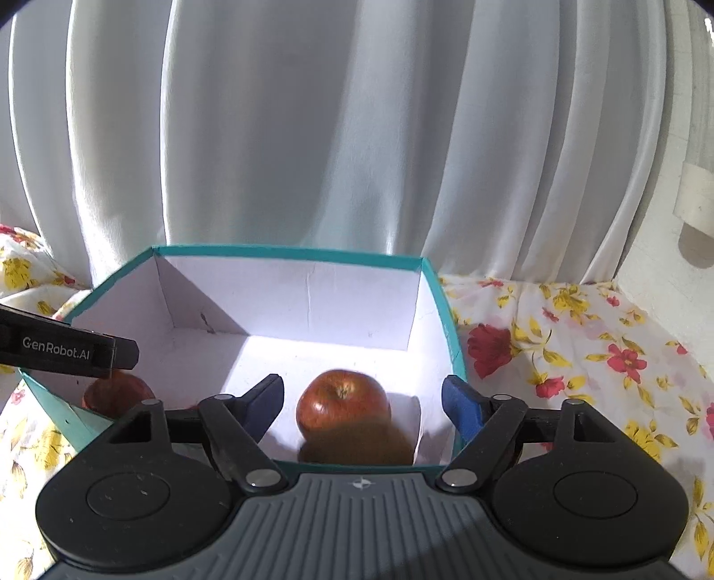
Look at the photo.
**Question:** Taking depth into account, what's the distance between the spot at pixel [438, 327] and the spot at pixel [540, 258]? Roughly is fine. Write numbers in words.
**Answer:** Thirty-two centimetres

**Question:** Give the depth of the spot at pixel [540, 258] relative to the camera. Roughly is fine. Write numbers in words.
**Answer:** Forty-six centimetres

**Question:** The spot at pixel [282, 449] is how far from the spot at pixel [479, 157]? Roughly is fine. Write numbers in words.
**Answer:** Thirty-eight centimetres

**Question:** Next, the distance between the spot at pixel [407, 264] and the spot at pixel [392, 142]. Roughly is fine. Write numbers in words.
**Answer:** Sixteen centimetres

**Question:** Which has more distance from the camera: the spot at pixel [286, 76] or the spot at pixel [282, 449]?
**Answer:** The spot at pixel [286, 76]

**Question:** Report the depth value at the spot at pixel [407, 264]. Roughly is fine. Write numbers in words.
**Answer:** Twenty-nine centimetres

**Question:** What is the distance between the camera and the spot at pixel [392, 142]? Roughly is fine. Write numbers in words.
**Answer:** Thirty-five centimetres

